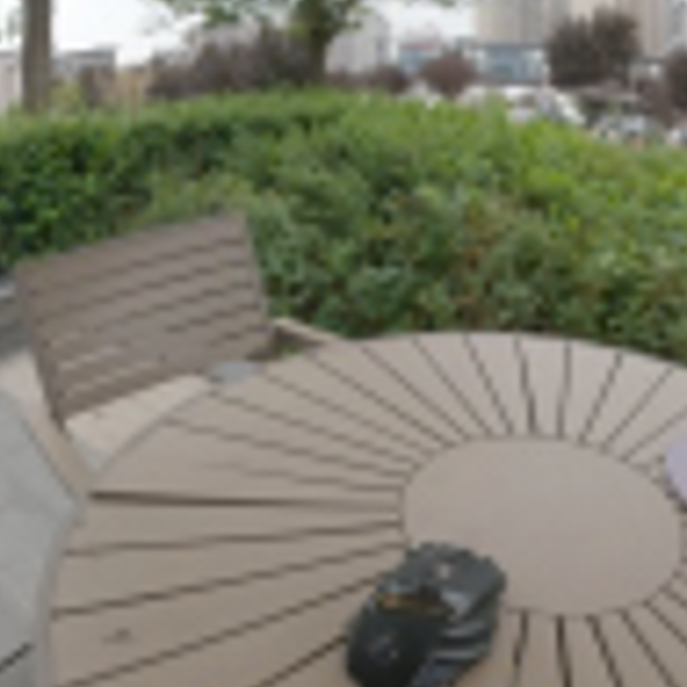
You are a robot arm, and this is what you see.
From the viewpoint of this photo, the wooden bench seen at (148,307) is 45.6 inches away.
The dark grey computer mouse seen at (423,611) sits 13.6 inches from the camera.
The range from the camera to the point at (285,676) is 13.6 inches.
The round slatted wooden table seen at (256,480) lies at roughly 21.6 inches from the camera.
Comparing the point at (256,155) with the point at (408,430), the object at greater depth is the point at (256,155).
Of the point at (495,488) and the point at (502,206), the one with the larger depth is the point at (502,206).
